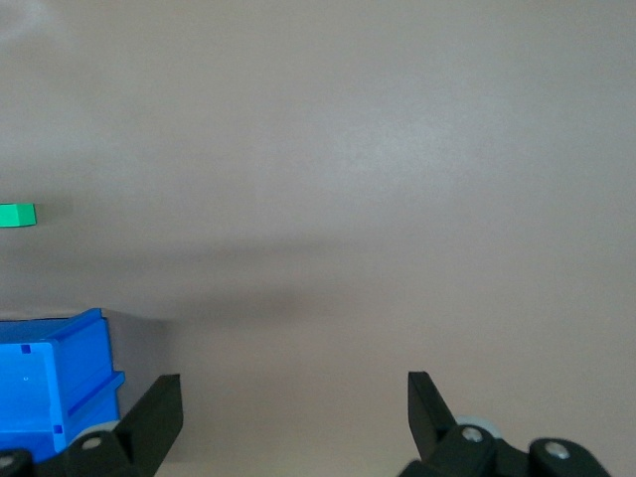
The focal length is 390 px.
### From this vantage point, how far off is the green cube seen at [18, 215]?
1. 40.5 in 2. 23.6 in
2.

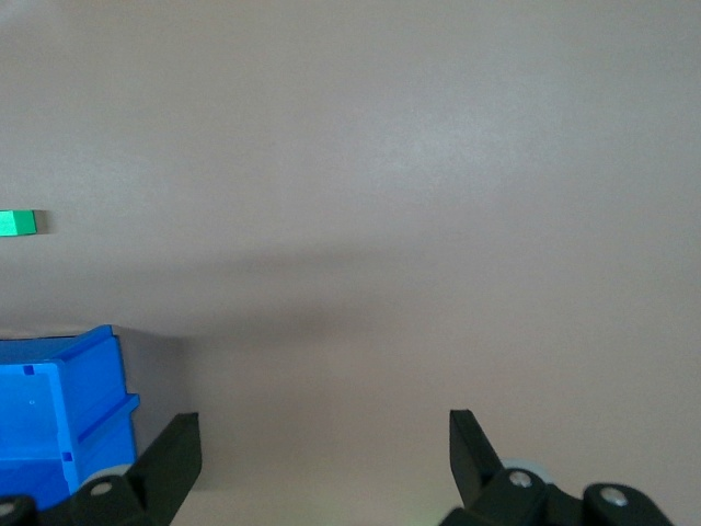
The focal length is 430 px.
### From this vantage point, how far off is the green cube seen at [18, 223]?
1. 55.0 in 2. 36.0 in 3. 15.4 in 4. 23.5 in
4.

